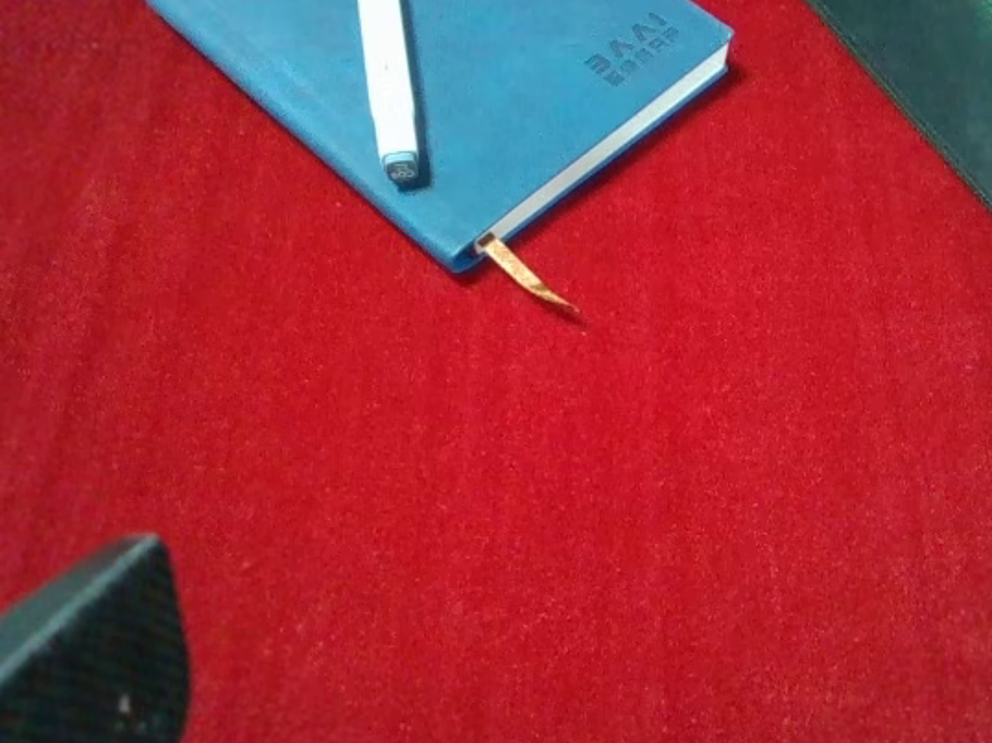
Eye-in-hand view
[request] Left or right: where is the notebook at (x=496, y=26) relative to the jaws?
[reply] left
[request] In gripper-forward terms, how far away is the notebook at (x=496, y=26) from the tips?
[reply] ~36.7 centimeters
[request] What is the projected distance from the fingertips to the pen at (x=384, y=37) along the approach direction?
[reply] ~34.9 centimeters
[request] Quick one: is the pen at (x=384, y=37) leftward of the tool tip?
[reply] yes
